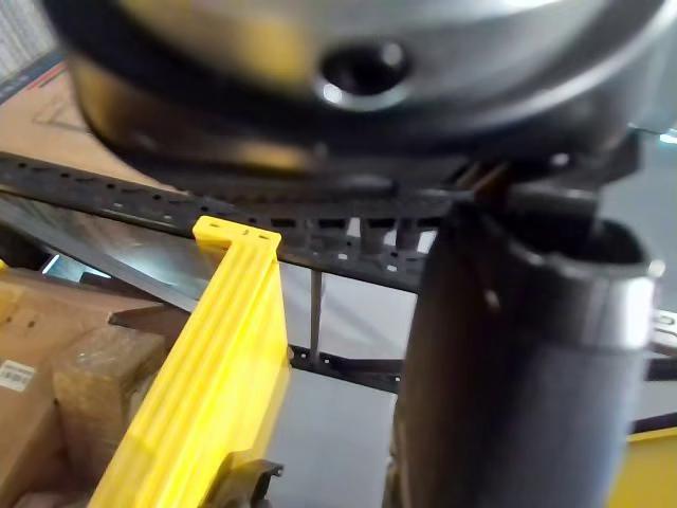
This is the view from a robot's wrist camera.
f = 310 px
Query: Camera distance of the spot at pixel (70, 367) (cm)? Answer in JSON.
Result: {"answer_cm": 34.2}
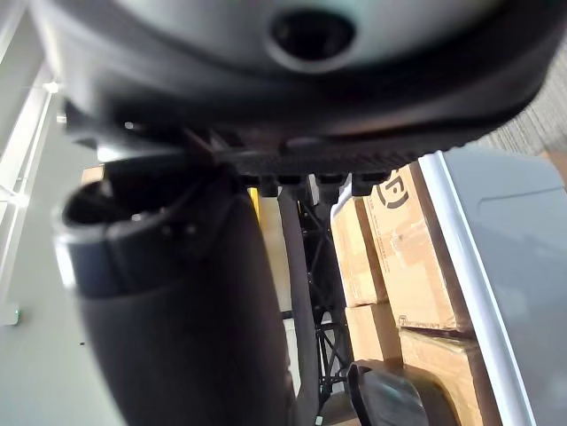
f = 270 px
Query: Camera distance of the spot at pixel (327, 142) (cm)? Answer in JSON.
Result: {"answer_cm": 6.1}
